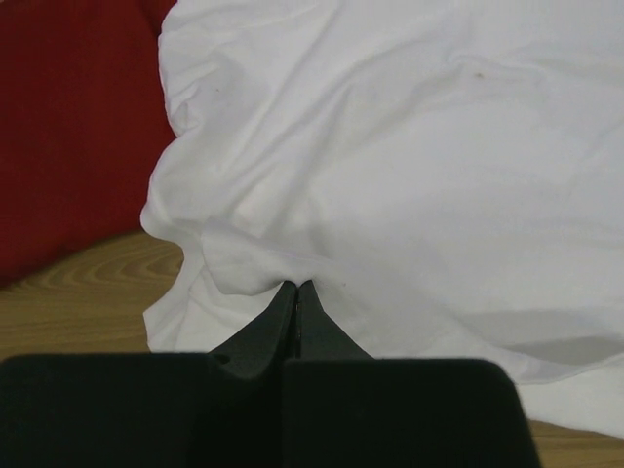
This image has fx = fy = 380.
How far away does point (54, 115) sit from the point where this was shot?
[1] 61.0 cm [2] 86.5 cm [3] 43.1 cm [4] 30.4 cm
[4] 30.4 cm
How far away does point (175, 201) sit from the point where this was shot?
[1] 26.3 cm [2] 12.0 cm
[1] 26.3 cm
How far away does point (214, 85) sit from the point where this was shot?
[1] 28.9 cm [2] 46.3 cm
[1] 28.9 cm
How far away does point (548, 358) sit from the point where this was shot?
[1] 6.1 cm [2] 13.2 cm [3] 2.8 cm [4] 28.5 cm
[4] 28.5 cm
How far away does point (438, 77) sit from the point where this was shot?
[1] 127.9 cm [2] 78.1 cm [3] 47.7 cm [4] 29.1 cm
[4] 29.1 cm
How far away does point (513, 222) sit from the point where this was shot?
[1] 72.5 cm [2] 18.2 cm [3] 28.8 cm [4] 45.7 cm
[3] 28.8 cm
